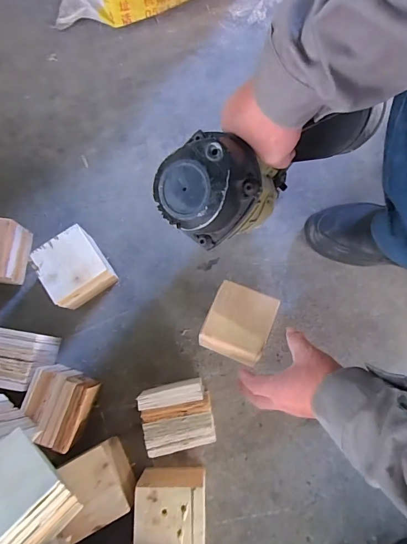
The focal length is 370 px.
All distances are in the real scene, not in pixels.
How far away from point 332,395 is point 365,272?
29.2cm

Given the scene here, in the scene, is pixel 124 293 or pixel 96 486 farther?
pixel 124 293

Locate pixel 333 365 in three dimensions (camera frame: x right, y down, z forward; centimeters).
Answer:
(15.8, 11.3, 44.9)

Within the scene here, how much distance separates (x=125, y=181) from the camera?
2.211 ft

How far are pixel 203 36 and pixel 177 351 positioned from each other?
2.032 feet

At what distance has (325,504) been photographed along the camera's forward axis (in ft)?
1.854

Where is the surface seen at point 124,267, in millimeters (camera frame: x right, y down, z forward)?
(-138, -8, 641)

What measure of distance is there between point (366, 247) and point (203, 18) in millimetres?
563

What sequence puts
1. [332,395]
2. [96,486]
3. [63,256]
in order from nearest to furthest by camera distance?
[332,395] < [96,486] < [63,256]

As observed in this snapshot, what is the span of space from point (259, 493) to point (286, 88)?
1.836 feet

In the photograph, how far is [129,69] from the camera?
2.370 feet

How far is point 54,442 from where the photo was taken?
50.1 centimetres

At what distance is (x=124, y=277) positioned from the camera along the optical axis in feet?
2.089

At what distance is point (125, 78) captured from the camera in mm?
721

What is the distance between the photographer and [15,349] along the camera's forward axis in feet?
1.725

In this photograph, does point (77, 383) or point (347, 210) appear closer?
point (77, 383)

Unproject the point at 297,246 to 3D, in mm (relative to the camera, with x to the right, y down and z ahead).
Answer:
(165, -44, 644)

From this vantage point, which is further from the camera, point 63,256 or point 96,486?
point 63,256

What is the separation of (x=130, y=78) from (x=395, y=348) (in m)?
0.693

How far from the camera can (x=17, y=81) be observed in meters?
0.719

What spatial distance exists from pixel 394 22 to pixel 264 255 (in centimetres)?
41.5

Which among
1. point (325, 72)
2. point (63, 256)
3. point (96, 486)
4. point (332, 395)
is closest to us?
point (325, 72)

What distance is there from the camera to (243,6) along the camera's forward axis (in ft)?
2.443
